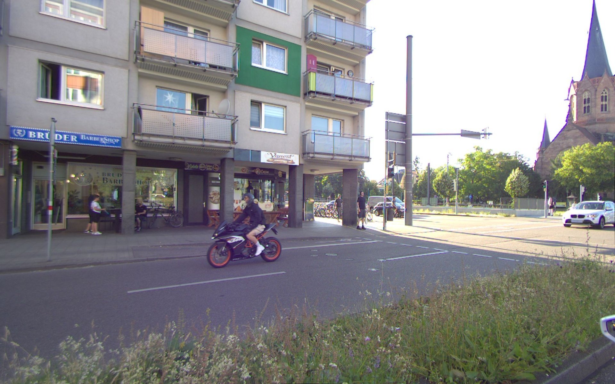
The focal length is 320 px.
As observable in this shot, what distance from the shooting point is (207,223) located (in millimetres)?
15718

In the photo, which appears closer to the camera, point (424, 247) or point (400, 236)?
point (424, 247)

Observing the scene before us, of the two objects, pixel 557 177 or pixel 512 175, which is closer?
pixel 512 175

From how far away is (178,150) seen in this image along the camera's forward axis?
12716 millimetres

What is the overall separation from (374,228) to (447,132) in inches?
410

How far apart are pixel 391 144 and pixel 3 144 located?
59.5ft

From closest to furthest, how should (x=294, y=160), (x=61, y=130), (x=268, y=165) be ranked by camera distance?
(x=61, y=130)
(x=294, y=160)
(x=268, y=165)

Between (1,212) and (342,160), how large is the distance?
44.7 feet

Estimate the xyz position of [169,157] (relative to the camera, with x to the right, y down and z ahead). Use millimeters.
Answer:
(-6275, -1593, 14113)

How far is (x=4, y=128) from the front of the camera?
9991mm

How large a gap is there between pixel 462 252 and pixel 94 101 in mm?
13416

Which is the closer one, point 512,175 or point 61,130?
point 61,130

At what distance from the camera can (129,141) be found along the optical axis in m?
11.8

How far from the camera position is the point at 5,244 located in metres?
8.93

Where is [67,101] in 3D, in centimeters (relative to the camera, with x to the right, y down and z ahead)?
(-838, -308, 1089)

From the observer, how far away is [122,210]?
1182 cm

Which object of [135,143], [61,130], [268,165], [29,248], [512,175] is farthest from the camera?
[512,175]

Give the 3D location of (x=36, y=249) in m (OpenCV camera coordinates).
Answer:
(-7.18, 1.39, 8.31)

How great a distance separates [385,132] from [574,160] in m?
72.8

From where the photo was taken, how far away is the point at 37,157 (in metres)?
12.5

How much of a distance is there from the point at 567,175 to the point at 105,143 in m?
89.6

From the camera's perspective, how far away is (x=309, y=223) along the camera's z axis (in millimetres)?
16748

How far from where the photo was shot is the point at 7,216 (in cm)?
1104
